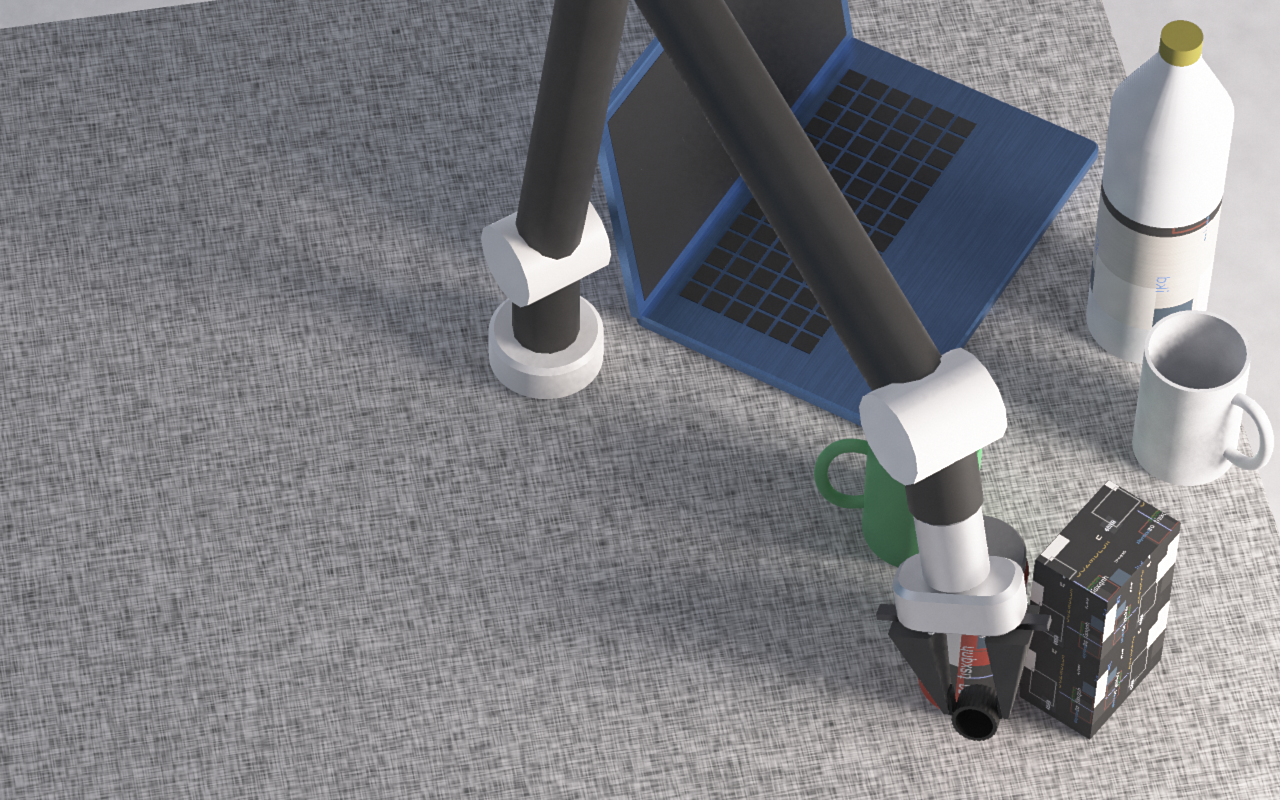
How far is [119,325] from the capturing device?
409.5 cm

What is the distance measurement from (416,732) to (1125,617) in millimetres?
503

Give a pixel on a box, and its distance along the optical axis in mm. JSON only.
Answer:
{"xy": [1100, 608], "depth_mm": 3754}

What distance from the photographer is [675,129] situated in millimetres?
4054

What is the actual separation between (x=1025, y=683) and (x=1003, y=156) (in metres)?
0.499

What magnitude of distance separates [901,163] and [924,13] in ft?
0.555

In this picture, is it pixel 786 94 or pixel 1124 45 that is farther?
pixel 1124 45

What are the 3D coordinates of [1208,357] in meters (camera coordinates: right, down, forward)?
(0.413, -0.031, 4.009)

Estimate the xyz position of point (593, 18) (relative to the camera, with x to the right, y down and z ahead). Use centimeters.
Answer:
(-3.1, -25.5, 368.4)

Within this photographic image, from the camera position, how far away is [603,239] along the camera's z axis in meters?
3.966

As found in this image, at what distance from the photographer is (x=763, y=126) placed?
354.0 cm

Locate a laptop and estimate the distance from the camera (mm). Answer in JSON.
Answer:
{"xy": [893, 160], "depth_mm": 4190}

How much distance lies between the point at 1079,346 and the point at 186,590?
0.690m

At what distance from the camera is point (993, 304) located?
4.114 meters

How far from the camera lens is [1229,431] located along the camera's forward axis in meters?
3.980

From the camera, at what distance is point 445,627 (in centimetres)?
392.5

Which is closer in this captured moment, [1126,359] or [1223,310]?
[1126,359]

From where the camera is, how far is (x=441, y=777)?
3.844 meters
